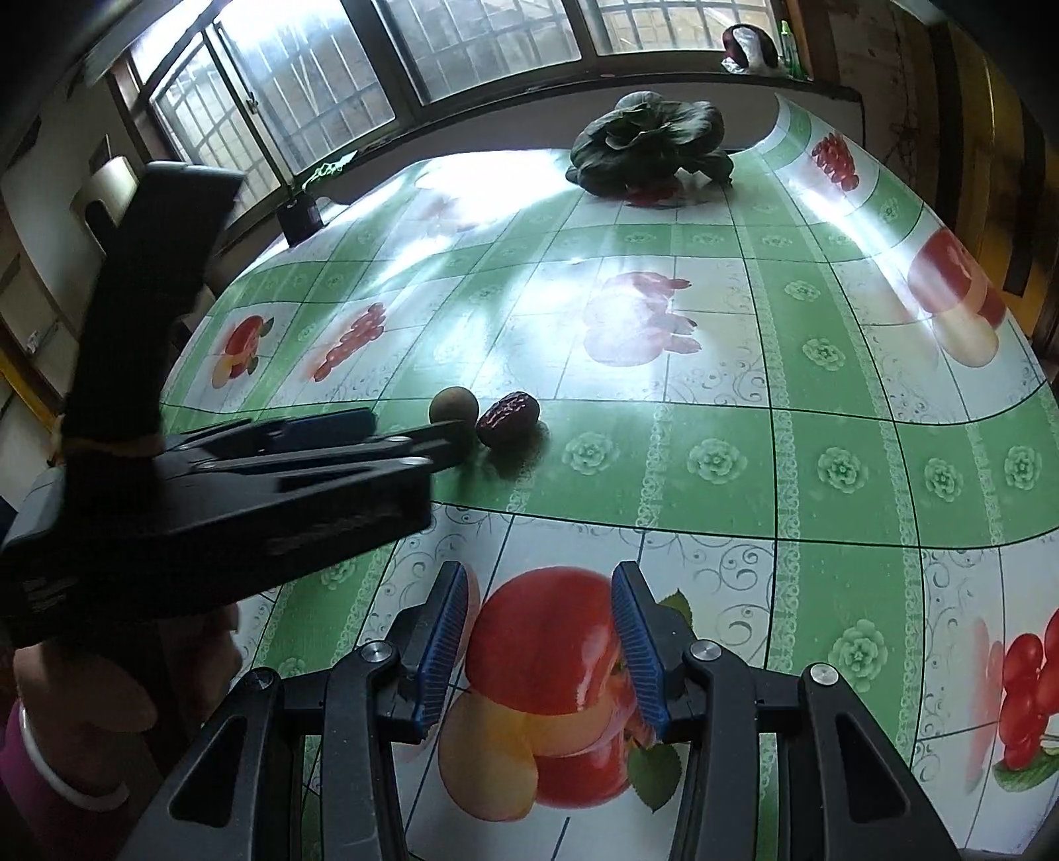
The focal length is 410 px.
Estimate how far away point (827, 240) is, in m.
0.20
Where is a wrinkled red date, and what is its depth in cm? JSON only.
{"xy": [513, 416], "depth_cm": 16.8}
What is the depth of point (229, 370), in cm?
34.1
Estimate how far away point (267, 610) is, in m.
0.17
